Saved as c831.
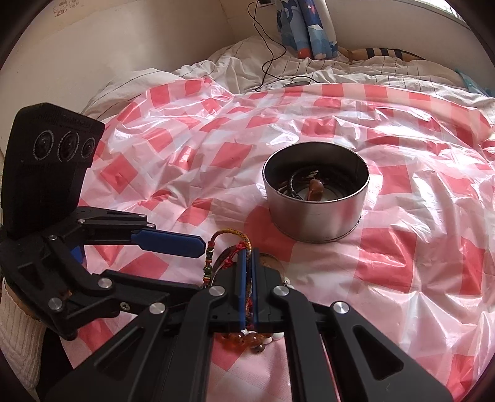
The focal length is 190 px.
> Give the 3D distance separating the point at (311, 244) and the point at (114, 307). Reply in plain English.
The distance from the point at (311, 244) to the point at (114, 307) is 6.0 in.
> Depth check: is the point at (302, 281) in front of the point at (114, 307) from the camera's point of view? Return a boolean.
False
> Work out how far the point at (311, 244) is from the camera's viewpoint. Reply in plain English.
The point at (311, 244) has a depth from the camera of 6.2 in.
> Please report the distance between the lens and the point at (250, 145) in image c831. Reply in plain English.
From where the picture was taken, the point at (250, 145) in image c831 is about 11.0 in away.
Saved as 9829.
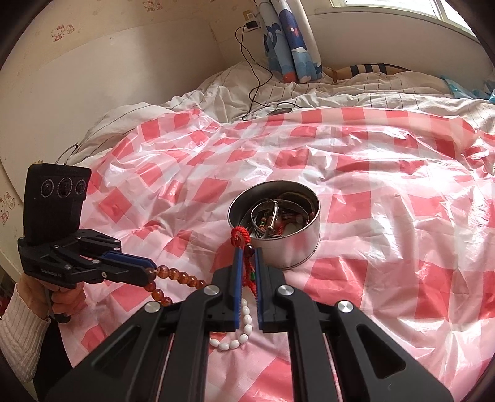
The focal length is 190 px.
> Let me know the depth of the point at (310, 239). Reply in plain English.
As far as I can tell, the point at (310, 239) is 7.0 in from the camera.
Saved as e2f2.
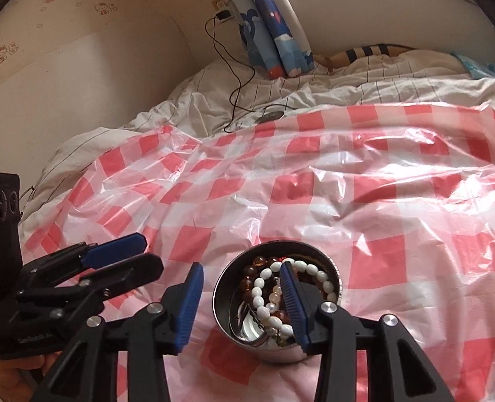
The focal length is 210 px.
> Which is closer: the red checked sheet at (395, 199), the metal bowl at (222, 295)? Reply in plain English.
Of the red checked sheet at (395, 199) and the metal bowl at (222, 295), the camera is closer to the metal bowl.
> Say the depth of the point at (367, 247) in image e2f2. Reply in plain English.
The distance between the lens and the point at (367, 247) in image e2f2 is 7.2 in.
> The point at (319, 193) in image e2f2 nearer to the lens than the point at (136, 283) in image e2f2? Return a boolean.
False
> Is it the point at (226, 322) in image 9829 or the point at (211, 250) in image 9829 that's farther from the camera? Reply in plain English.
When the point at (226, 322) in image 9829 and the point at (211, 250) in image 9829 are compared by camera distance, the farther is the point at (211, 250) in image 9829.
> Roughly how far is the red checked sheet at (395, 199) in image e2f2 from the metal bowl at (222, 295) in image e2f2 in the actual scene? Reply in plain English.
The red checked sheet at (395, 199) in image e2f2 and the metal bowl at (222, 295) in image e2f2 are 8.5 in apart.
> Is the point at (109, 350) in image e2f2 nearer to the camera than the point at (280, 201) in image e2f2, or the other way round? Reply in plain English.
Looking at the point at (280, 201) in image e2f2 and the point at (109, 350) in image e2f2, what sits nearer the lens is the point at (109, 350) in image e2f2.
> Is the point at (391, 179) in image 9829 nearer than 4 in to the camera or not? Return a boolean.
False
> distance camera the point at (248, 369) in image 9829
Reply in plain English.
The estimated depth of the point at (248, 369) in image 9829 from the camera is 4.4 in.
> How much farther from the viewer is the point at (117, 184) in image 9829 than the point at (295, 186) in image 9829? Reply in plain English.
The depth of the point at (117, 184) in image 9829 exceeds that of the point at (295, 186) in image 9829 by 3.8 in.
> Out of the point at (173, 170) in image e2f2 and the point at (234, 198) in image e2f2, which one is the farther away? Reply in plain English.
Between the point at (173, 170) in image e2f2 and the point at (234, 198) in image e2f2, the more distant from the lens is the point at (173, 170) in image e2f2.
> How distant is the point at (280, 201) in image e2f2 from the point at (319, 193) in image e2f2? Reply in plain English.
The real-world distance between the point at (319, 193) in image e2f2 and the point at (280, 201) in image e2f2 is approximately 2.0 in.
